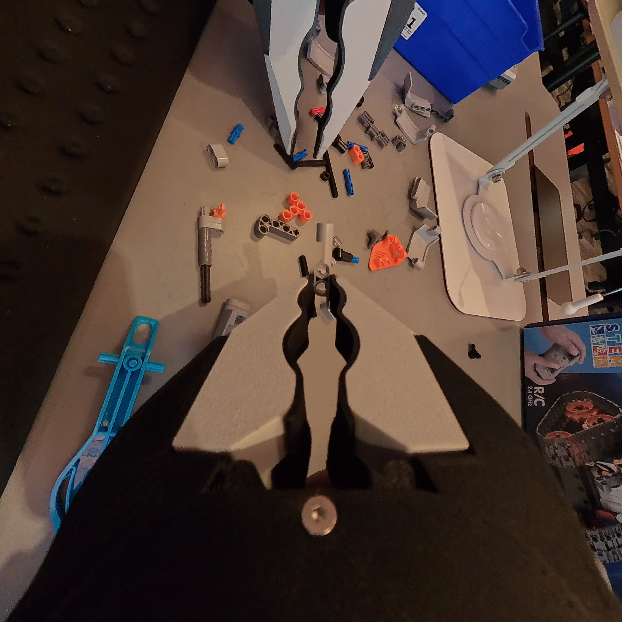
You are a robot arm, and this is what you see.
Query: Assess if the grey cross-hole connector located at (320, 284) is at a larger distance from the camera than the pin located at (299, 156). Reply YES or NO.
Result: NO
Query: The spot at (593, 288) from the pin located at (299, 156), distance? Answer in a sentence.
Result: It comes to 272.6 centimeters.
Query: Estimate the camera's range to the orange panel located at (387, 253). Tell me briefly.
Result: Somewhere near 27.6 centimeters.
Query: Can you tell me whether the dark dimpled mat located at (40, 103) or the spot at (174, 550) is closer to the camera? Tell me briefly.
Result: the spot at (174, 550)
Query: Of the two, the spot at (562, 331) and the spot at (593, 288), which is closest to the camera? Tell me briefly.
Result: The spot at (562, 331), by the look of it.
